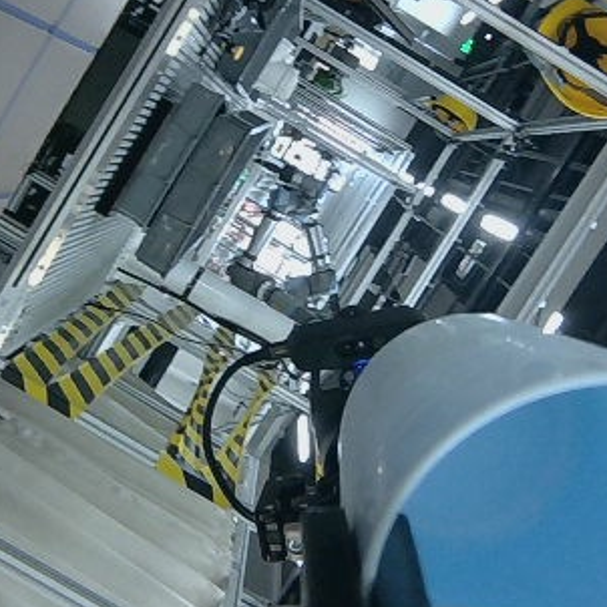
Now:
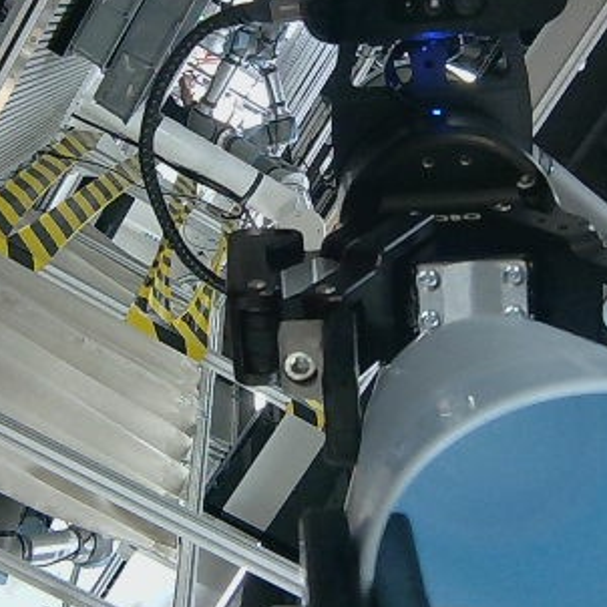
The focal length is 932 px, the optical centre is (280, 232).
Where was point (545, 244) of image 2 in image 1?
moved
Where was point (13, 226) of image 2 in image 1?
[53, 374]
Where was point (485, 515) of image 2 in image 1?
moved
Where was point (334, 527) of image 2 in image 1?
on the gripper
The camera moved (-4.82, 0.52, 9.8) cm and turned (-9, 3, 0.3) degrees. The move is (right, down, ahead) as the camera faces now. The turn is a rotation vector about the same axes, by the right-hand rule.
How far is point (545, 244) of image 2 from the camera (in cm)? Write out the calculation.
In image 1: it moved, so can't triangulate
Depth ≈ 26.1 cm
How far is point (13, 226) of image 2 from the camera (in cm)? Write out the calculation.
In image 1: (53, 374)
Lens distortion: small
Without the rotation = (53, 374) rotated by (9, -3, -0.3) degrees = (4, 229)
Disparity in x = 4 - 13 = -9 px, too small to triangulate
Depth ≈ 202.9 cm
